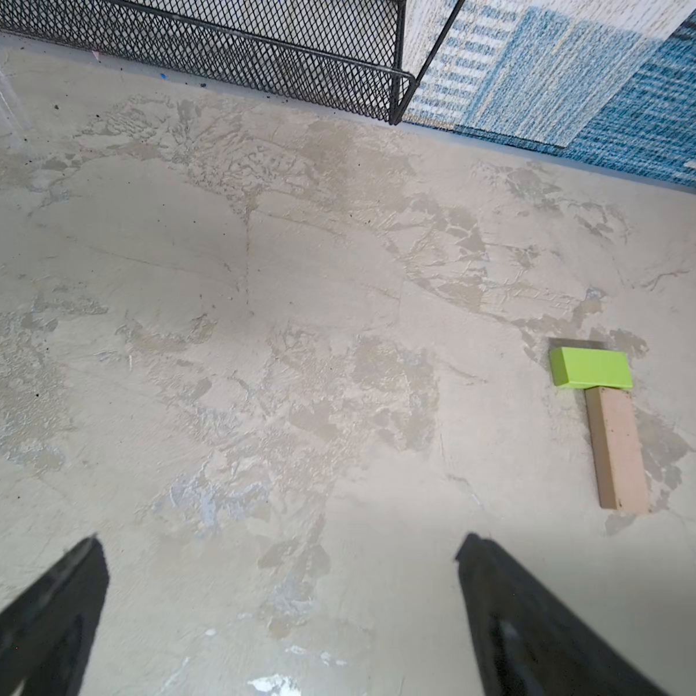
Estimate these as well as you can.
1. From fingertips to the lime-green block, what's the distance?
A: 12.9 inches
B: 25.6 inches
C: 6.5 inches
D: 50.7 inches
A: 12.9 inches
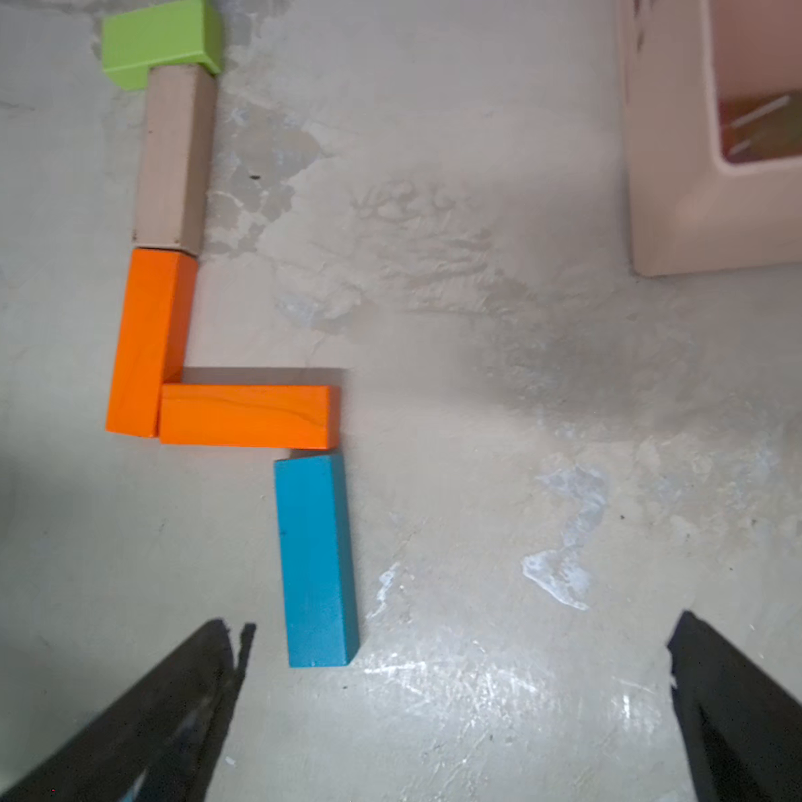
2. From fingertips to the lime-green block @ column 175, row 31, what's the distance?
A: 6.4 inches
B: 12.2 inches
B: 12.2 inches
